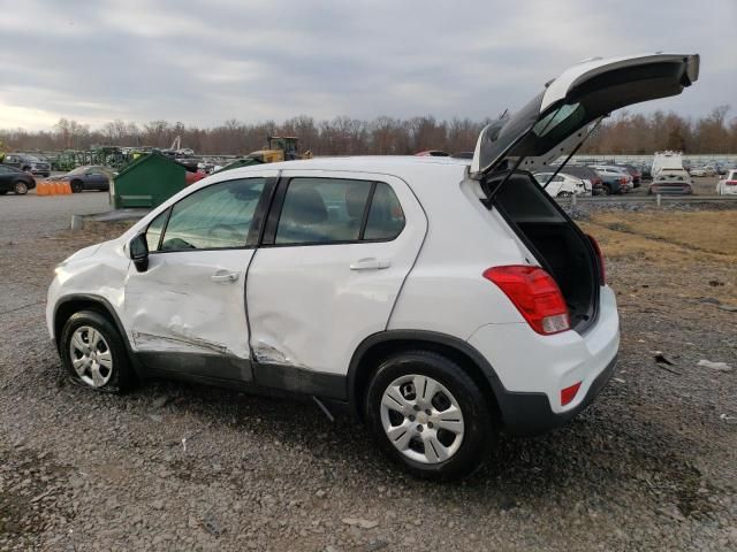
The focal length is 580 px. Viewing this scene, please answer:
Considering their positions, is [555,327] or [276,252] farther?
[276,252]

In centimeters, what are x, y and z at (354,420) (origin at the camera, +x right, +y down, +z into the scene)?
(-10, 96, 385)

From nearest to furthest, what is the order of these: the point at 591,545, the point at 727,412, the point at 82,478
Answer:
the point at 591,545, the point at 82,478, the point at 727,412

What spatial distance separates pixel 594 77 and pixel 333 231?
1.54 m

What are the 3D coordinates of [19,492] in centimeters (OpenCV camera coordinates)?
(-184, 114, 305)

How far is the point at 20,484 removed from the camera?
3121 millimetres

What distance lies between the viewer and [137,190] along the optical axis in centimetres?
1617

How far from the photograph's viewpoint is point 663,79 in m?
2.60

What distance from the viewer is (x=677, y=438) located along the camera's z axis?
3594 mm

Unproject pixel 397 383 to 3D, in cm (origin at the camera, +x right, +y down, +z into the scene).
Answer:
(15, 56, 304)

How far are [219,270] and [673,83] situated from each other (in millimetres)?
2600

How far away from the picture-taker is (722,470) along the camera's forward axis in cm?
322

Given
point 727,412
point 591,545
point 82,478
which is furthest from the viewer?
point 727,412

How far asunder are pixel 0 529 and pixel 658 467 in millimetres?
3416

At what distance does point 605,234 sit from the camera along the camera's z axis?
15.2 m

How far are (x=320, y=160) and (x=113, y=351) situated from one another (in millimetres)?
2018

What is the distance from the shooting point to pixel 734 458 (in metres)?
3.36

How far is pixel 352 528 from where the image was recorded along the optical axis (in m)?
2.78

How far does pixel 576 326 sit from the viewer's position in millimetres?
3195

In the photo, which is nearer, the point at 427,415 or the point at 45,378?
the point at 427,415

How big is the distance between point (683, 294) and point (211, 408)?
6.48 metres

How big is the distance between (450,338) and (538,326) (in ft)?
1.37

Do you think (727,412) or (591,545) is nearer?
(591,545)
